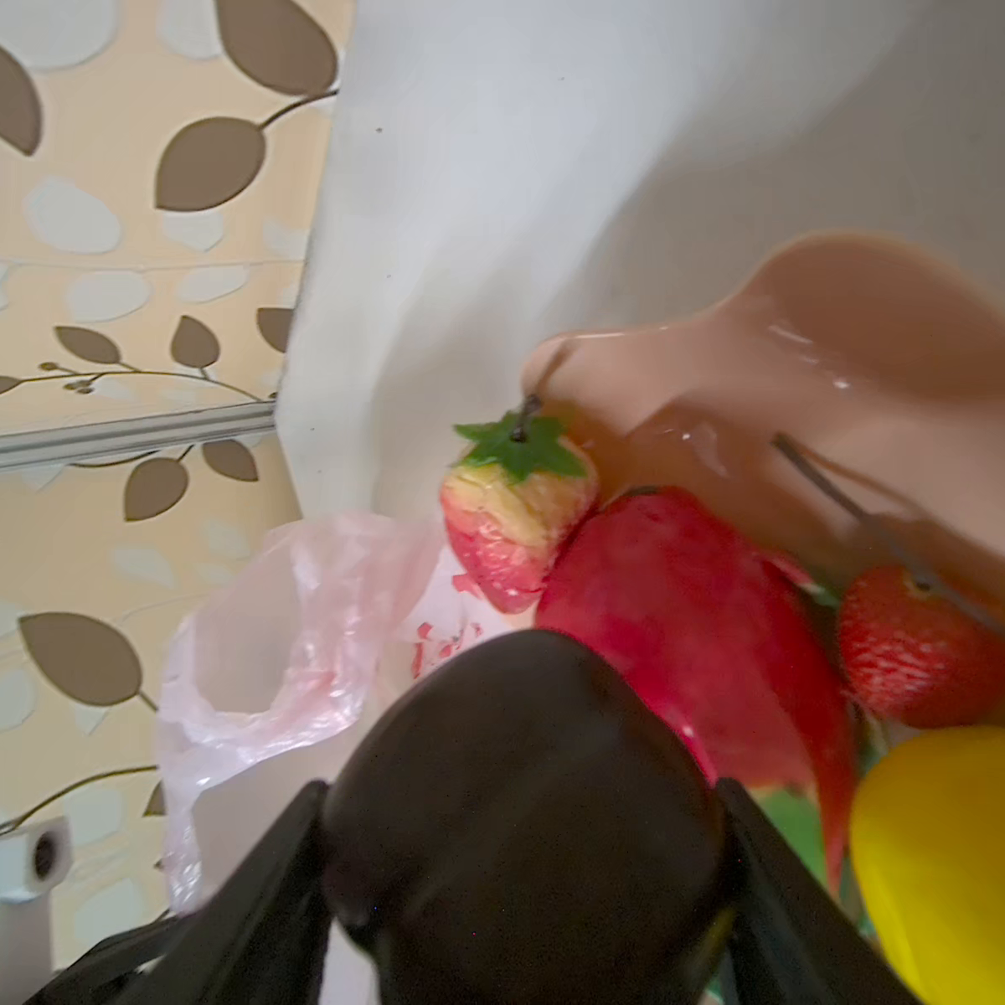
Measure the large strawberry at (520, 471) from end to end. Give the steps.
Real span ~ 5.5 cm
Edge pixels: (463, 565), (553, 419)
Span in pixels = sqrt((553 - 463)**2 + (565 - 419)**2) = 172 px
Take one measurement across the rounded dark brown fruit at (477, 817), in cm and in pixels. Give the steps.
Real span ~ 5.6 cm
Edge pixels: (322, 817), (723, 817)
Span in pixels = 723 - 322 = 401 px
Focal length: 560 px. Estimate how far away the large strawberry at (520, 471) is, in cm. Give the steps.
Depth = focal length * real span / span in pixels = 560 * 5.5 / 172 = 17.9 cm
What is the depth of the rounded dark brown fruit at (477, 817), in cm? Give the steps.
Depth = focal length * real span / span in pixels = 560 * 5.6 / 401 = 7.8 cm
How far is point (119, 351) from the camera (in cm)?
63.8
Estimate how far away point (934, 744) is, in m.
0.132
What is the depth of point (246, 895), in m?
0.070
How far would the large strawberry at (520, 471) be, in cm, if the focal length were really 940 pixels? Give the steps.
Depth = focal length * real span / span in pixels = 940 * 5.5 / 172 = 30.1 cm
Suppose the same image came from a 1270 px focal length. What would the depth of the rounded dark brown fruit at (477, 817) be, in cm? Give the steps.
Depth = focal length * real span / span in pixels = 1270 * 5.6 / 401 = 17.7 cm
